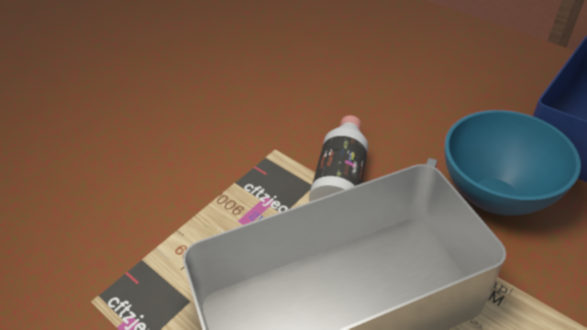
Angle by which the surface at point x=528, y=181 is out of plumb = 43 degrees
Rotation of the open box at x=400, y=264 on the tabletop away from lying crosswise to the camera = 22 degrees
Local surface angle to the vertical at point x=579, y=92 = 90 degrees
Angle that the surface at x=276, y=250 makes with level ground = 90 degrees
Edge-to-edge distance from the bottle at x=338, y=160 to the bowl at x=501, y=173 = 10.4 centimeters
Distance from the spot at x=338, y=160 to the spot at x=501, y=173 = 23.3 centimeters
